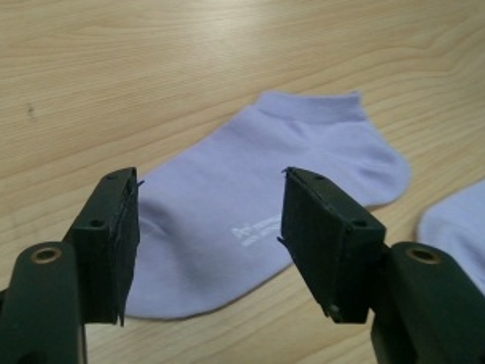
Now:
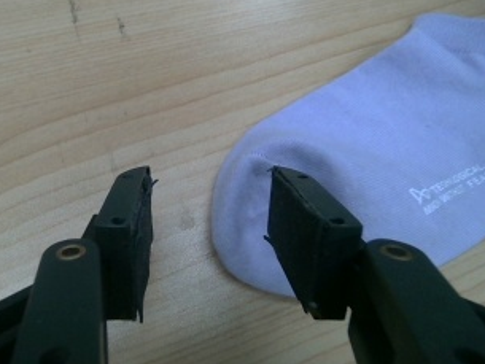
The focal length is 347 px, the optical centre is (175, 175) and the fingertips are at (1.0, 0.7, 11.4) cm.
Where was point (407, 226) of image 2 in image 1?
[227, 257]
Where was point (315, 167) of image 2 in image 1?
[159, 217]
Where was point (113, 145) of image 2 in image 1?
[16, 207]
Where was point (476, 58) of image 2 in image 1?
[298, 124]
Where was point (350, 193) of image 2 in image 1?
[184, 234]
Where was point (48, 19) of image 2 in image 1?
out of view
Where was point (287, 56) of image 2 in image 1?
[160, 128]
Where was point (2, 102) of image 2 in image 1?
out of view
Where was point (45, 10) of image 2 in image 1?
out of view
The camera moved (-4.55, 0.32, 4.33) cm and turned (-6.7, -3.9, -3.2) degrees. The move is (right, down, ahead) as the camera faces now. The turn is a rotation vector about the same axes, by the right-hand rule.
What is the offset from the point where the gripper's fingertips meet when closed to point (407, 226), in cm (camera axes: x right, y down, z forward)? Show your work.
Match in image 1: (227, 257)
Lens distortion: small
Corrected for the turn = (227, 257) rotated by (6.7, 3.9, 3.2) degrees = (247, 219)
Parallax in x = 247 - 407 = -160 px
Pixels from centre = 247 - 175 = 72 px
Depth = (focal length · move right - pixels from centre · move ahead) / parallax = (347 · (-4.55) - 72 · 4.33) / (-160) = (-1578.85 - 311.76) / (-160) = -1890.61 / (-160) = 11.8 cm
Right of the camera = (x - centre x) · depth / focal length = (407 - 175) · 11.8 / 347 = 7.9 cm
Down from the camera = (y - centre y) · depth / focal length = (226 - 175) · 11.8 / 347 = 1.7 cm
From the fingertips = (right, down, depth) - fingertips = (7.9, 1.7, 11.8) - (1.0, 0.7, 11.4) = (6.9, 1.0, 0.4) cm
Between the fingers? no
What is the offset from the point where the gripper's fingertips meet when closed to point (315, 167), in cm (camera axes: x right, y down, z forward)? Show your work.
Match in image 1: (159, 217)
Lens distortion: small
Corrected for the turn = (159, 217) rotated by (6.7, 3.9, 3.2) degrees = (182, 176)
Parallax in x = 182 - 315 = -133 px
Pixels from centre = 182 - 175 = 7 px
Depth = (focal length · move right - pixels from centre · move ahead) / parallax = (347 · (-4.55) - 7 · 4.33) / (-133) = (-1578.85 - 30.31) / (-133) = -1609.16 / (-133) = 12.1 cm
Right of the camera = (x - centre x) · depth / focal length = (315 - 175) · 12.1 / 347 = 4.9 cm
Down from the camera = (y - centre y) · depth / focal length = (167 - 175) · 12.1 / 347 = -0.3 cm
From the fingertips = (right, down, depth) - fingertips = (4.9, -0.3, 12.1) - (1.0, 0.7, 11.4) = (3.9, -1.0, 0.7) cm
Between the fingers? maybe
